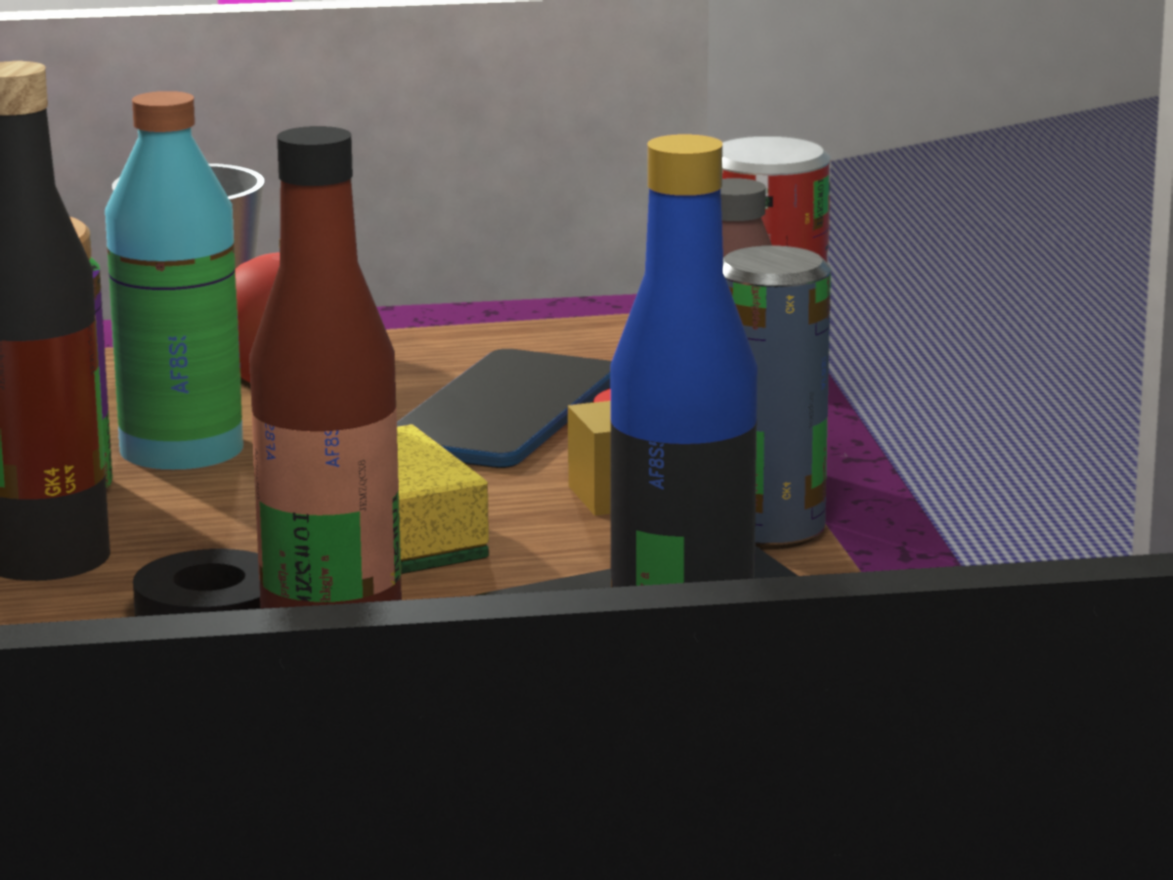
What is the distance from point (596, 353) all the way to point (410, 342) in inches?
4.21

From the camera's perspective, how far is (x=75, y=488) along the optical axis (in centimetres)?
139.3

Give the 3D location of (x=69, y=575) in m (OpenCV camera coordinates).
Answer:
(-0.236, 0.062, 1.404)

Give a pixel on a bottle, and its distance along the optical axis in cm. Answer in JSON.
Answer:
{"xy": [323, 398], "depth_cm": 124.3}

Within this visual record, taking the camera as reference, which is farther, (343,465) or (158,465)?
(158,465)

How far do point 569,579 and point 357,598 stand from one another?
0.134 meters

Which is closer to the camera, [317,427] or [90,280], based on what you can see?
[317,427]

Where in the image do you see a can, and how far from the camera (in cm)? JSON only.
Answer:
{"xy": [787, 385], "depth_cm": 140.0}

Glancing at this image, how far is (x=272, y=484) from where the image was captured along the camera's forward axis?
1.264 metres

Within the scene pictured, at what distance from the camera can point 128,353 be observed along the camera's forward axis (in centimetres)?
152.2

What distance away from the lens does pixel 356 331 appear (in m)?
1.245

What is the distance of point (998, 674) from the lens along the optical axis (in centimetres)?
105.7

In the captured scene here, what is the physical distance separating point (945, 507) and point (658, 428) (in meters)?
2.699

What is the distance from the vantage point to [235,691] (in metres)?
1.017

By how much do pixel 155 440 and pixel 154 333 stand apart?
0.184 ft

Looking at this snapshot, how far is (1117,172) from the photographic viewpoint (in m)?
5.423

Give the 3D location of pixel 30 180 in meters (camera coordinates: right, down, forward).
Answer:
(-0.245, -0.114, 1.353)

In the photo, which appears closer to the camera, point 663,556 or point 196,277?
point 663,556

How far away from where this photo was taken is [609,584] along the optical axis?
1372 millimetres
